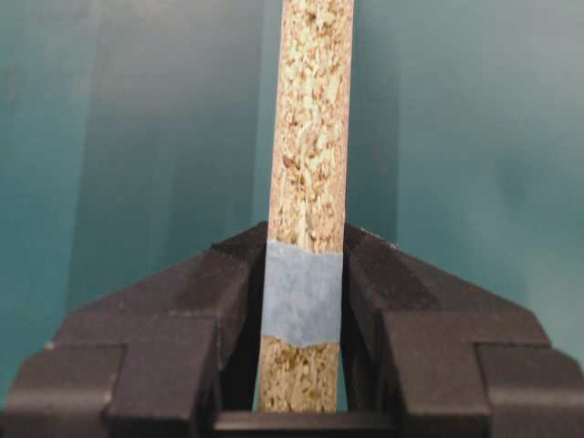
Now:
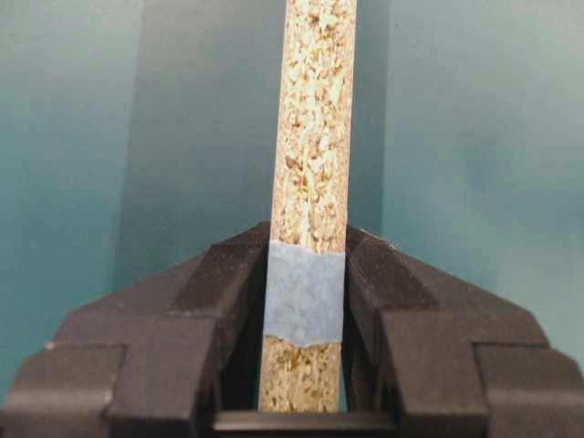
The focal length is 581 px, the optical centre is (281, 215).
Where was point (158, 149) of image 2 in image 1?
[175, 171]
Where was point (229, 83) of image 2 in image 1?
[237, 110]
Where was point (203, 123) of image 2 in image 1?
[215, 147]
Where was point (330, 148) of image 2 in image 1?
moved
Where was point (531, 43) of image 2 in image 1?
[513, 65]
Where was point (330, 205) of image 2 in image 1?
moved
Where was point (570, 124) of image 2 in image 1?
[550, 139]
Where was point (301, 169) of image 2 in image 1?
moved
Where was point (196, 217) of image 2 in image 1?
[210, 232]
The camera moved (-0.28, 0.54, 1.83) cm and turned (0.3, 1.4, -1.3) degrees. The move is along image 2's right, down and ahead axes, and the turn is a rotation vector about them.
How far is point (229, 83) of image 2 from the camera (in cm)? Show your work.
Same point in image 1: (237, 110)
Lens distortion: small
With the camera's turn undone = (237, 110) rotated by (-0.3, -1.4, 1.3) degrees = (225, 112)
Parallax in y = 112 - 83 = 29 px
Pixels from centre = 112 - 215 = -103 px
Depth = (focal length * move down - pixels from centre * move ahead) / parallax = (581 * 0.54 - (-103) * 1.83) / 29 = (313.74 - (-188.49)) / 29 = 502.23 / 29 = 17.3 cm
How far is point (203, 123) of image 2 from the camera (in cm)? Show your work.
Same point in image 1: (215, 147)
Lens distortion: small
With the camera's turn undone = (215, 147) rotated by (-0.3, -1.4, 1.3) degrees = (202, 148)
Parallax in y = 148 - 123 = 25 px
Pixels from centre = 148 - 215 = -67 px
Depth = (focal length * move down - pixels from centre * move ahead) / parallax = (581 * 0.54 - (-67) * 1.83) / 25 = (313.74 - (-122.61)) / 25 = 436.35 / 25 = 17.5 cm
